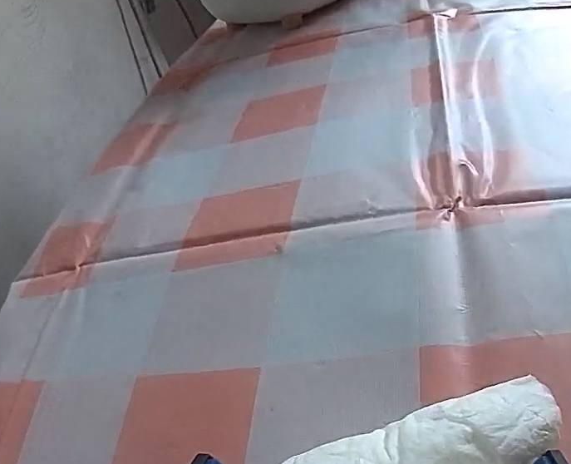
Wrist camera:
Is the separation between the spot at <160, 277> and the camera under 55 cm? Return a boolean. True
